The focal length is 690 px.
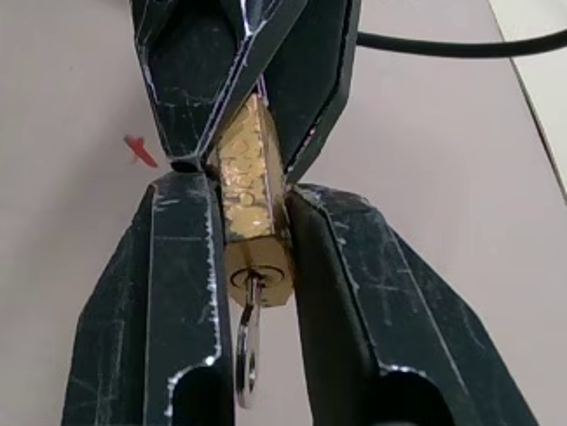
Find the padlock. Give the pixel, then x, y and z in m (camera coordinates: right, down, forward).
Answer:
(250, 203), at (-0.005, -0.002, 0.094)

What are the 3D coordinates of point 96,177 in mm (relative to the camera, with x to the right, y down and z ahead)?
(-57, -11, 204)

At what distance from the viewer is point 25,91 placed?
0.671 ft

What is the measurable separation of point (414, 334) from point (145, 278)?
27 millimetres

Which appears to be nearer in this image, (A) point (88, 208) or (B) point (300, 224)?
(B) point (300, 224)

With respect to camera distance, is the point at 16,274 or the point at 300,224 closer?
the point at 300,224

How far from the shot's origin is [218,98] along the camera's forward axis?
0.337ft

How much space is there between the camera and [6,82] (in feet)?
0.66

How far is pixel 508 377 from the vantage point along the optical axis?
68 millimetres

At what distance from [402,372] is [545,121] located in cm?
31.8

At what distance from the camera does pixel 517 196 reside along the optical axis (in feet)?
1.02

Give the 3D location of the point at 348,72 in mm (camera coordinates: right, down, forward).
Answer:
(13, -29, 141)

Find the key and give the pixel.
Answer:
(250, 339)

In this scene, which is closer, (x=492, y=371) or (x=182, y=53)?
(x=492, y=371)

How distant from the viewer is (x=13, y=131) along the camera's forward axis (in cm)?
19.6

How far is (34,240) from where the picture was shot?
18.5 centimetres

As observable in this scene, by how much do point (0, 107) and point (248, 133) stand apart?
126 mm

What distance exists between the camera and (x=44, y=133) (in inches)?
7.93

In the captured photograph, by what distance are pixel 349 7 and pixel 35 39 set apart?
4.73 inches
